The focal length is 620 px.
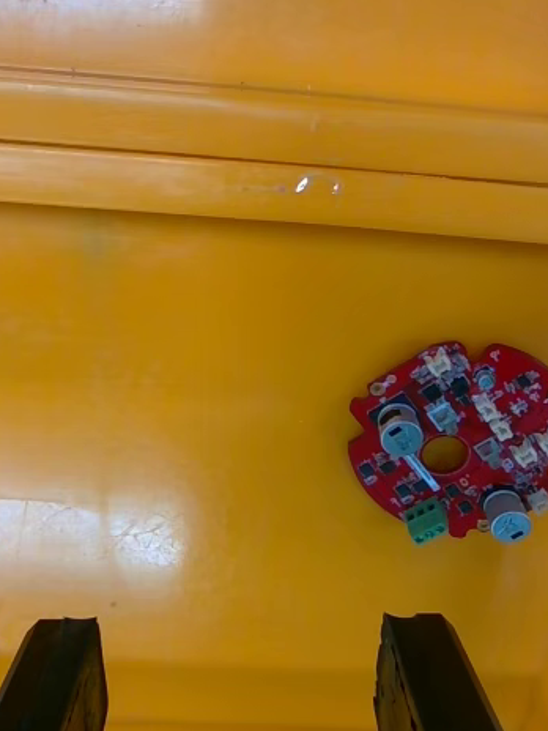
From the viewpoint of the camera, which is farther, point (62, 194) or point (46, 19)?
point (46, 19)

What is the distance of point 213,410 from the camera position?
0.257m

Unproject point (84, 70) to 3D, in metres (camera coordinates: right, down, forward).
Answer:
(-0.066, -0.102, 0.207)

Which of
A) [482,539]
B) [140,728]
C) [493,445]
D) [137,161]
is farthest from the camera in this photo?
[140,728]

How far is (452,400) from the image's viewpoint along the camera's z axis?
25.1cm

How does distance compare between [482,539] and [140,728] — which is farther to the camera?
[140,728]

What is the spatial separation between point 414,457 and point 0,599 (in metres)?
0.203

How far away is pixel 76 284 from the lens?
23.4cm

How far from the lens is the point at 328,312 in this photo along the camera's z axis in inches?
9.60

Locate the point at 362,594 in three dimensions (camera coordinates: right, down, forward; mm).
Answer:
(42, 109, 299)

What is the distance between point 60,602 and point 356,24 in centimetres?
27.5

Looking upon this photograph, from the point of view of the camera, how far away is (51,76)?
20.7 centimetres

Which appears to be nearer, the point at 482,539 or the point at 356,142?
the point at 356,142

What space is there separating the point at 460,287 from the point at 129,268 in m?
0.128

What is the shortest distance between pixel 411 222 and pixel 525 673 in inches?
10.33

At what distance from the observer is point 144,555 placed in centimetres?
28.3

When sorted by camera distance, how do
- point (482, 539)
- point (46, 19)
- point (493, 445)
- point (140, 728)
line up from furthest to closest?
point (140, 728), point (482, 539), point (493, 445), point (46, 19)

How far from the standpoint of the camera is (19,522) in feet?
0.895

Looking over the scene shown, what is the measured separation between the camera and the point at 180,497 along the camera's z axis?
272mm

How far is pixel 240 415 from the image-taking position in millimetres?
259

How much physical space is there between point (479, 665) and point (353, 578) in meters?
0.089

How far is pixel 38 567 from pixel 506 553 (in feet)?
0.710

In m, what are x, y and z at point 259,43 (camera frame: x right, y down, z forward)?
(-0.005, -0.110, 0.207)
